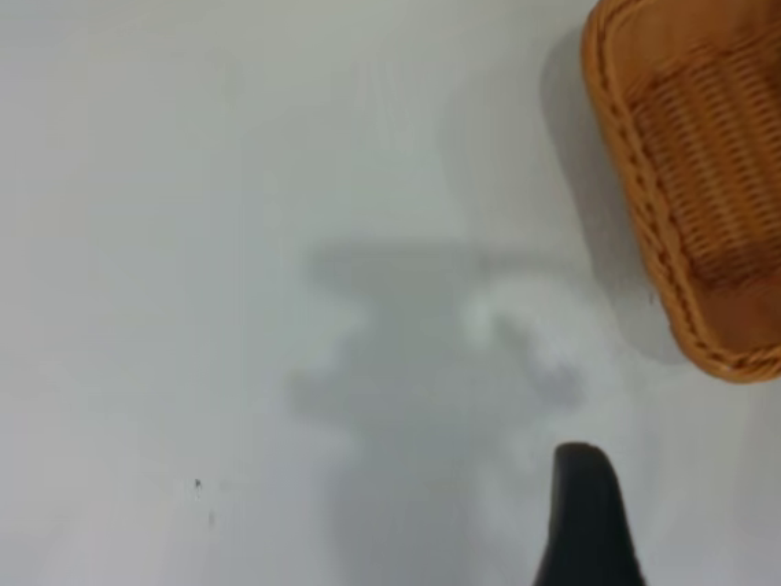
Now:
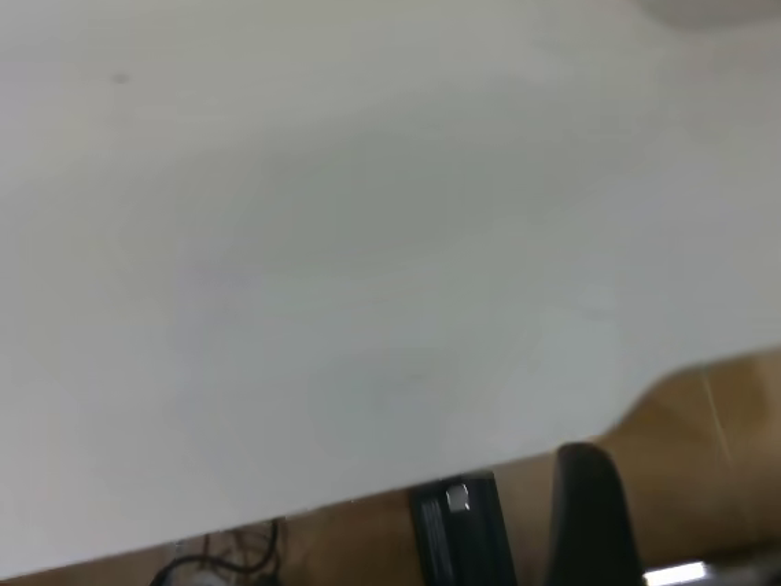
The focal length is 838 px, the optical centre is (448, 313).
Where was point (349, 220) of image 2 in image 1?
[403, 576]
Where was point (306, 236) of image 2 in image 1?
out of view
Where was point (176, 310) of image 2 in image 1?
out of view
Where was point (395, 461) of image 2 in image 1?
out of view
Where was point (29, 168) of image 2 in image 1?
[127, 579]
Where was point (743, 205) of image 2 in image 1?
[731, 508]
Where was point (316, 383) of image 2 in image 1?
out of view
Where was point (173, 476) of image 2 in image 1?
out of view
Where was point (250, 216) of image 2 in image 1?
out of view
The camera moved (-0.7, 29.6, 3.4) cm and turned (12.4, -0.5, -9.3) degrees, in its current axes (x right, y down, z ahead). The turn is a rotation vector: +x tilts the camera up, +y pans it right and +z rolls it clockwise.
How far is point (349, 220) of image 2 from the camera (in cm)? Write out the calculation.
Same point in image 1: (403, 576)
Lens distortion: small
Without the rotation = (403, 576) rotated by (-12.4, 0.5, 9.3) degrees = (345, 781)
Parallax in y = 781 − 220 = 561 px
Pixels from centre = 781 − 313 = 468 px
Depth = (focal length × move down − pixels from centre × move ahead) / parallax = (838 × 29.6 − 468 × 3.4) / 561 = (24804.8 − 1591.2) / 561 = 23213.6 / 561 = 41.4 cm
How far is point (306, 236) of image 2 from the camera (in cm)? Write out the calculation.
Same point in image 1: out of view, so can't triangulate
Estimated depth ≈ 41.4 cm
